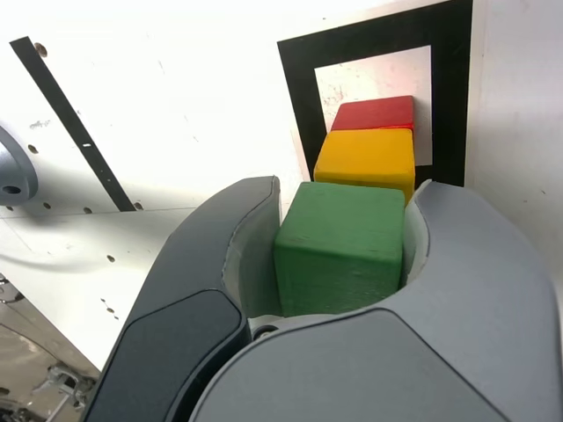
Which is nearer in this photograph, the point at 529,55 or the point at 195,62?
the point at 529,55

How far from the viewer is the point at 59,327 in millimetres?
541

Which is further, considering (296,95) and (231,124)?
(231,124)

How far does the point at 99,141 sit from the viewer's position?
0.274 meters

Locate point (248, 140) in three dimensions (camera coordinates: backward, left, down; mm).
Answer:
(-237, 21, -49)

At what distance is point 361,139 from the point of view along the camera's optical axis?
160 mm

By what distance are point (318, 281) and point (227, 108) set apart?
0.505 feet

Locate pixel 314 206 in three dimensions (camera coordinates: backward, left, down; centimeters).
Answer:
(-12.1, -1.3, -0.2)

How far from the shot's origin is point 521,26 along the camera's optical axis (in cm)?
16.0

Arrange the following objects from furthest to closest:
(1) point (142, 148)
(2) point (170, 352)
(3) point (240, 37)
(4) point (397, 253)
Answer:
(1) point (142, 148) → (3) point (240, 37) → (4) point (397, 253) → (2) point (170, 352)

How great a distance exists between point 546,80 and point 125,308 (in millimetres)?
466

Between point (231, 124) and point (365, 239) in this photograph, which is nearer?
point (365, 239)

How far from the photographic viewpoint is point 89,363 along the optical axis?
111.95 inches

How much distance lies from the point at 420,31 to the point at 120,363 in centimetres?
19.0

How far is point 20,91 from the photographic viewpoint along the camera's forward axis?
264 millimetres

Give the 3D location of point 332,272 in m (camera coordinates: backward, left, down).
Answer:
(-0.108, -0.017, 0.019)

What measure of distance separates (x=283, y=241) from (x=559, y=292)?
25.0 centimetres

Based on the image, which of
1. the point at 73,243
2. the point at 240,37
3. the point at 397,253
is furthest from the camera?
the point at 73,243

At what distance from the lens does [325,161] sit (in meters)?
0.151

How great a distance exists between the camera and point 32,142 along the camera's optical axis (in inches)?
11.66

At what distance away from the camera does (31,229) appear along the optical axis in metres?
0.383

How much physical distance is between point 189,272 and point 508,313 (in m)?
0.064

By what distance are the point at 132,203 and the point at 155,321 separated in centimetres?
26.5
